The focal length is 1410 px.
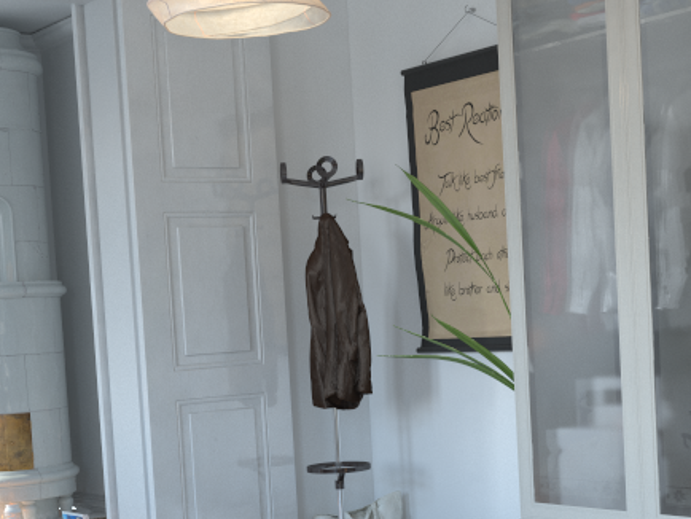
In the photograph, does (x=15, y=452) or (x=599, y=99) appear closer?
(x=599, y=99)

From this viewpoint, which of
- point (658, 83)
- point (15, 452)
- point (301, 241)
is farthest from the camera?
point (15, 452)

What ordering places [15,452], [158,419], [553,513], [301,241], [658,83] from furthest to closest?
1. [15,452]
2. [658,83]
3. [301,241]
4. [158,419]
5. [553,513]

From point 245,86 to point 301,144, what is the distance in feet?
1.27

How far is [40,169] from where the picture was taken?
797cm

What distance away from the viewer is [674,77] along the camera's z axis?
653cm

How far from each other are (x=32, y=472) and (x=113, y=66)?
3015mm

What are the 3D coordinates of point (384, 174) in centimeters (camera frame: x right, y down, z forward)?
(16, -35, 595)

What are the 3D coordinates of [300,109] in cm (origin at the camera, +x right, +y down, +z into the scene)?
(-19, -61, 593)

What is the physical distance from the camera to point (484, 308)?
17.9 ft

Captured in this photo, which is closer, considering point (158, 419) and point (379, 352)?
point (158, 419)

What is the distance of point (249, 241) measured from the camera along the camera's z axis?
563 centimetres

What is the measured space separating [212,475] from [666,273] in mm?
2149

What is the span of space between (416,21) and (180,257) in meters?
1.35

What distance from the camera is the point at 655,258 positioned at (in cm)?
645

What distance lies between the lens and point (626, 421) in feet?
13.1

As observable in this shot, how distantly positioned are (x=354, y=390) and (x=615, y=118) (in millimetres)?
1804

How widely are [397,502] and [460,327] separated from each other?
32.0 inches

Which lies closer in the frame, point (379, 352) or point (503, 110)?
point (503, 110)

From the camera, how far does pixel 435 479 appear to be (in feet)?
18.8

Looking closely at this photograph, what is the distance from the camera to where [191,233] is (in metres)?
5.46

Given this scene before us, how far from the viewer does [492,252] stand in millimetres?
5409

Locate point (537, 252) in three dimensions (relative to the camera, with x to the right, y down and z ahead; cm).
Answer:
(93, -3, 695)
